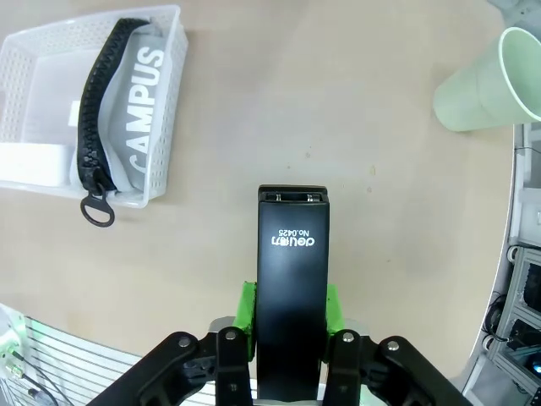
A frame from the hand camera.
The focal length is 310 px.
distance from camera to the stapler at pixel [292, 255]: 0.108m
nearer to lens (the point at [120, 391] / the point at [28, 287]): The point at [120, 391]
the point at [231, 37] depth value: 0.329m
estimated 3D distance, the stapler at pixel [292, 255] to the point at [28, 287]: 0.484m
measured depth of the point at [214, 288]: 0.353m
depth at the point at [44, 34]: 0.270m
depth of the point at [134, 337]: 0.364m
the point at [183, 226] z distance from camera: 0.349m
